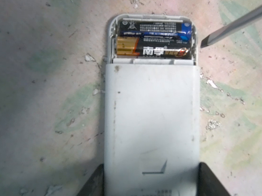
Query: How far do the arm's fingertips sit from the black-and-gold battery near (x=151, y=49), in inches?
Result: 2.6 inches, roughly.
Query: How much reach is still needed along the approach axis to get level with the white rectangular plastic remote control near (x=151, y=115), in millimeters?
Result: The white rectangular plastic remote control near (x=151, y=115) is 7 millimeters ahead.
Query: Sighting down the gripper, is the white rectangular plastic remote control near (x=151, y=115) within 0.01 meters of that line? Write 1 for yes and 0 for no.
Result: 0
